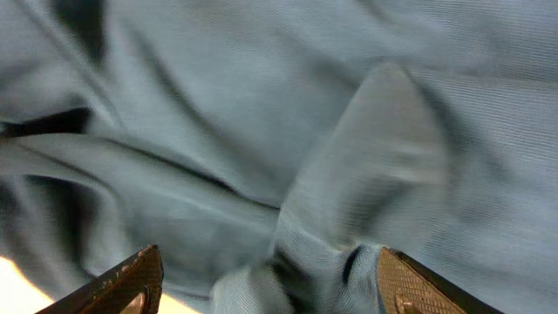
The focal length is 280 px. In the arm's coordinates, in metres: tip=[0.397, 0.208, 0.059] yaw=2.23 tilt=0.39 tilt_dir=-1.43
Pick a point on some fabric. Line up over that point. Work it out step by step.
Fabric: at (274, 135)
Spot straight below the gripper: (317, 191)
Error right in the image: about -0.026 m
Error up in the image: about 0.030 m
Image right, in the arm's axes = (cos(yaw), sin(yaw)) = (cos(2.23), sin(2.23)) = (-0.612, 0.790)
Image up, in the arm's axes = (-sin(yaw), cos(yaw)) = (-0.790, -0.612)
Move = error right * image right + error up * image up = -0.026 * (-0.612, 0.790) + 0.030 * (-0.790, -0.612) = (-0.008, -0.039) m
Target = tip + move = (0.397, 0.208) + (-0.008, -0.039) = (0.389, 0.169) m
Length of the move = sqrt((-0.008)^2 + (-0.039)^2) = 0.040 m
Lined up before moving (within 0.02 m)? 0.040 >= 0.02, so no
